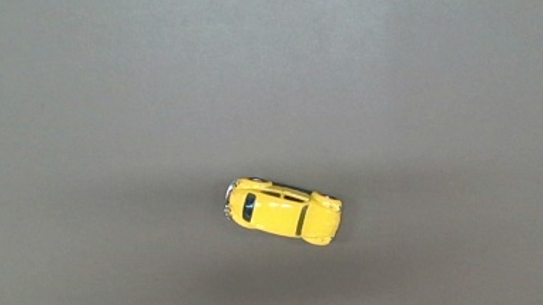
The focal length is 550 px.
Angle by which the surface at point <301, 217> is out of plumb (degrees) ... 74°
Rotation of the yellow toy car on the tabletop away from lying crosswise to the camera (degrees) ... 15°
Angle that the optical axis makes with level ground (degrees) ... 82°
